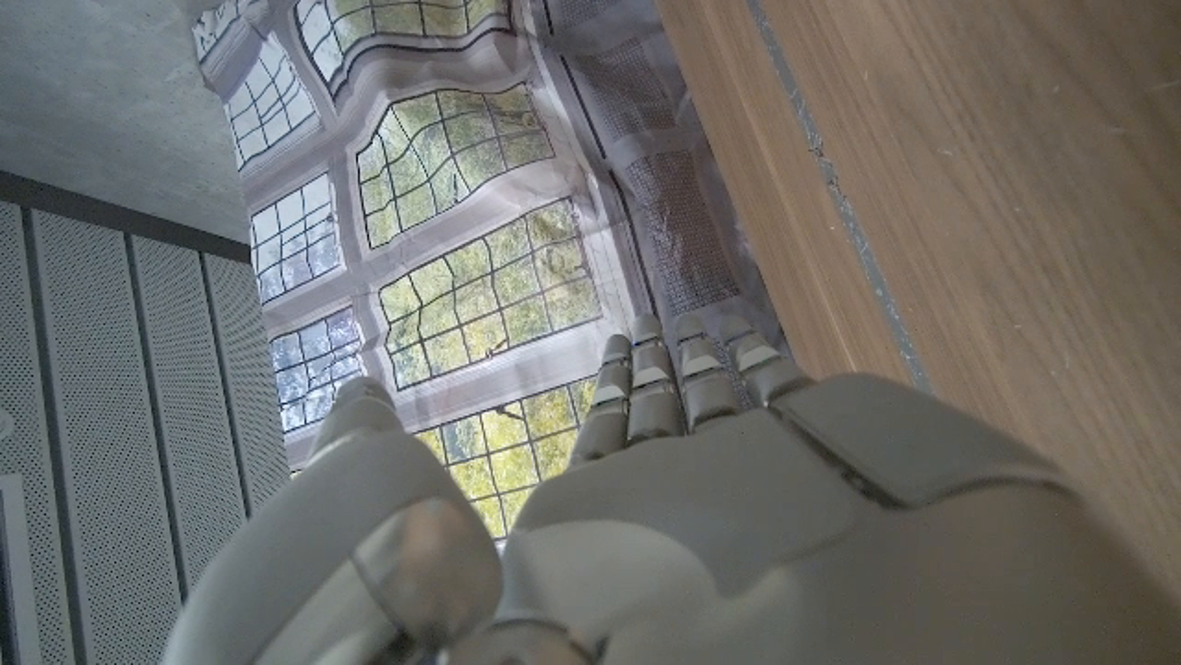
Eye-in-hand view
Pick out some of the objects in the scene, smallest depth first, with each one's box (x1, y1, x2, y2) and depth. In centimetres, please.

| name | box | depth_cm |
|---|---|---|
| brown wooden panel | [661, 0, 910, 381] | 38.9 |
| grey perforated panel | [627, 151, 738, 316] | 54.5 |
| grey perforated panel | [574, 39, 675, 140] | 60.1 |
| window print curtain | [194, 0, 769, 539] | 61.4 |
| grey perforated panel | [133, 238, 245, 587] | 117.5 |
| grey perforated panel | [205, 255, 290, 510] | 139.3 |

